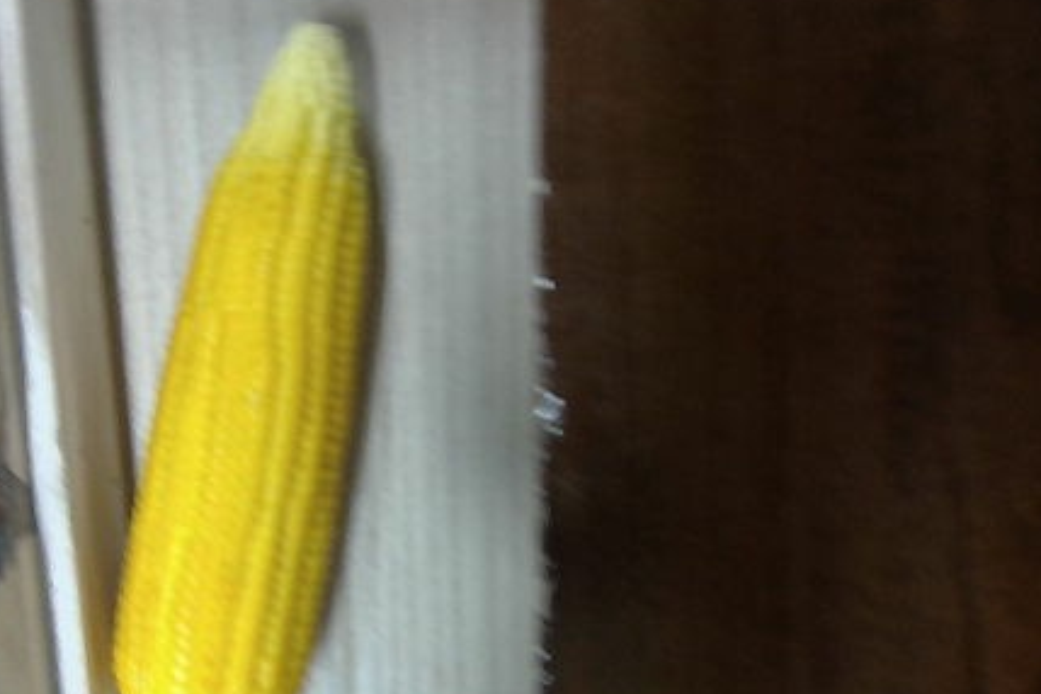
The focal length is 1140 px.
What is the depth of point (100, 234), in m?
0.277
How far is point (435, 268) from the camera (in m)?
0.282
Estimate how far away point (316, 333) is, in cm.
26.5
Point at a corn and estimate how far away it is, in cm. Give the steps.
Position in the image: (243, 408)
Endpoints: (161, 385), (359, 422)
Span in pixels = √((359 - 161)² + (422 - 385)²) = 201 px
True span ≈ 4.8 cm
Distance from the camera = focal length · true span / span in pixels = 1140 · 4.8 / 201 = 27.2 cm
